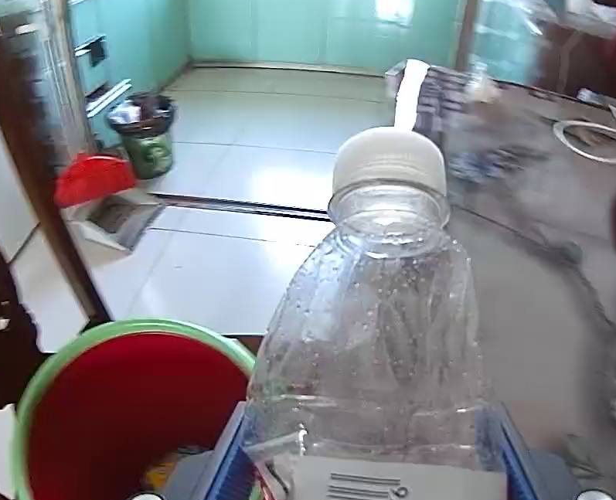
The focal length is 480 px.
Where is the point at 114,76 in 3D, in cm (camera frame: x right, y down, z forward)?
(-92.5, -81.6, 200.5)

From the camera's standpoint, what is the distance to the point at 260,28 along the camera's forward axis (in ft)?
8.444

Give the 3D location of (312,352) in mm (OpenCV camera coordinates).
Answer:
(1, 23, 107)

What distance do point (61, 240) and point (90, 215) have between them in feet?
3.640

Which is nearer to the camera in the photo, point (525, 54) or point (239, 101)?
point (525, 54)

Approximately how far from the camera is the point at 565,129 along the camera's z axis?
1.922ft

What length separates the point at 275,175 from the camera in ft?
6.041

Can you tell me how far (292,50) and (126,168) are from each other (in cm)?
145.3

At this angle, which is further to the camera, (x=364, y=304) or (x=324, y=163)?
(x=324, y=163)

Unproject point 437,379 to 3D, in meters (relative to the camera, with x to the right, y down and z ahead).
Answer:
(0.028, 0.028, 0.100)

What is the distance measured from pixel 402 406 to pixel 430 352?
0.048 feet

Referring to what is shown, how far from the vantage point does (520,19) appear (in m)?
1.061

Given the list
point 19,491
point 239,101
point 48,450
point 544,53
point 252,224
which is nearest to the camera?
point 19,491

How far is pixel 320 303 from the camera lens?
115 millimetres

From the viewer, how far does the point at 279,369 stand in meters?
0.107

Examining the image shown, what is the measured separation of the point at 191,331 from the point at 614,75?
1172mm

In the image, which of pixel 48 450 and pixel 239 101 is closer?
pixel 48 450

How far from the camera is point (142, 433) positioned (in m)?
0.492

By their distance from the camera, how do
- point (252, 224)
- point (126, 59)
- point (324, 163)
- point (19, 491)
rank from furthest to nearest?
1. point (126, 59)
2. point (324, 163)
3. point (252, 224)
4. point (19, 491)

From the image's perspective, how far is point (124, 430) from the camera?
0.470 m

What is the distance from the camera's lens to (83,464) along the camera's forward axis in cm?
41.5

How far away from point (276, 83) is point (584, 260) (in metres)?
2.396

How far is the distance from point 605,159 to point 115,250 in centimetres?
144.4
